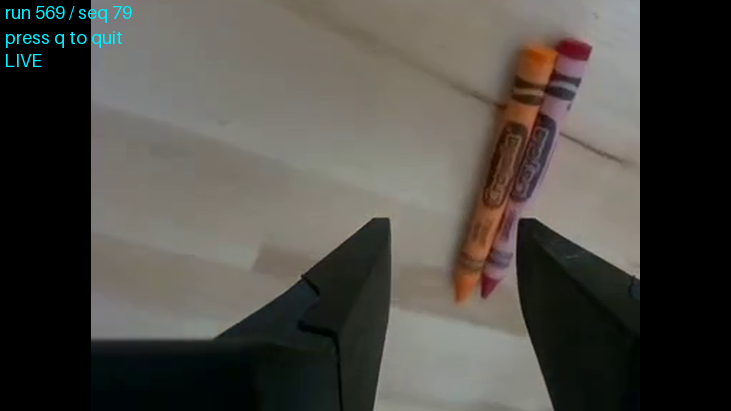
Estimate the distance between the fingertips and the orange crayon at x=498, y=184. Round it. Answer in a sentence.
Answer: The gap between the jaw tips and the orange crayon at x=498, y=184 is about 3 cm.
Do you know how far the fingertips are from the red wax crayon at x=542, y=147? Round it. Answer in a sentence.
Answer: Measured at the fingertips, my distance to the red wax crayon at x=542, y=147 is 4 cm.
